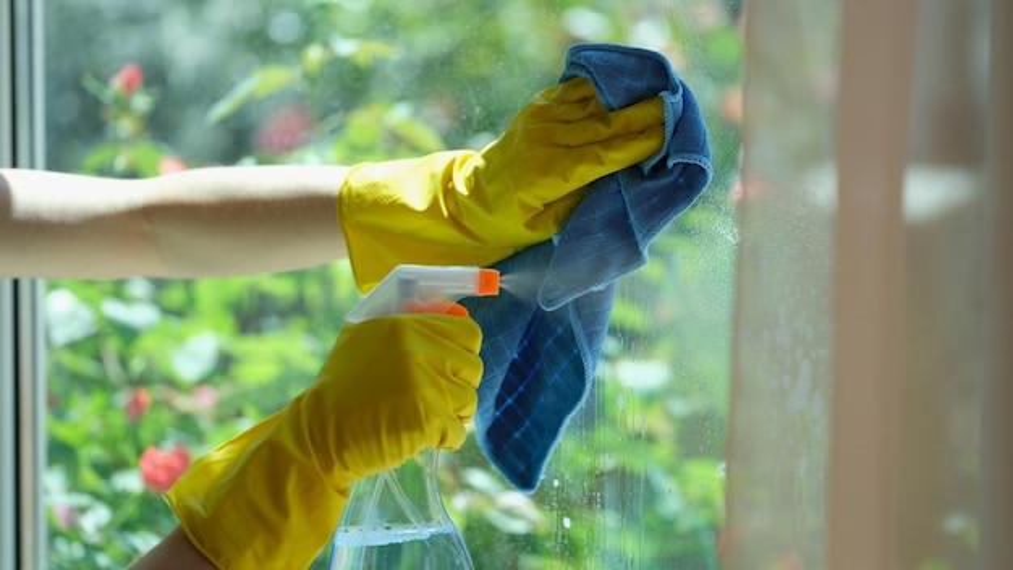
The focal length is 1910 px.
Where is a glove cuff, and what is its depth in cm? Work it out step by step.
Pixel: (413, 216)
Edge pixels: (339, 222), (479, 212)
Size in pixels = sqrt((479 - 339)^2 + (222 - 212)^2) = 140 px
Physical size: about 9.9 cm
Distance from the camera = focal length * physical size / size in pixels = 1910 * 9.9 / 140 = 135.1 cm
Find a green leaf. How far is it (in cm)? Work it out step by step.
Pixel: (251, 89)
Edge pixels: (206, 117), (292, 68)
Size in pixels = sqrt((292 - 206)^2 + (117 - 68)^2) = 99 px
Physical size: about 9.3 cm
Distance from the camera = focal length * physical size / size in pixels = 1910 * 9.3 / 99 = 179.4 cm
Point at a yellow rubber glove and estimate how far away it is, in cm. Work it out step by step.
Pixel: (491, 185)
Edge pixels: (348, 246), (662, 114)
Size in pixels = sqrt((662 - 348)^2 + (246 - 114)^2) = 341 px
Physical size: about 23.0 cm
Distance from the camera = focal length * physical size / size in pixels = 1910 * 23.0 / 341 = 128.8 cm
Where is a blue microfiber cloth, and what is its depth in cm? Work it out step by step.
Pixel: (580, 271)
Edge pixels: (495, 465), (667, 60)
Size in pixels = sqrt((667 - 495)^2 + (465 - 60)^2) = 440 px
Physical size: about 30.1 cm
Distance from the camera = focal length * physical size / size in pixels = 1910 * 30.1 / 440 = 130.7 cm
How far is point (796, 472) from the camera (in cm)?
120.2
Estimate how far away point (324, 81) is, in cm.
175.6
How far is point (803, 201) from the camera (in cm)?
120.1
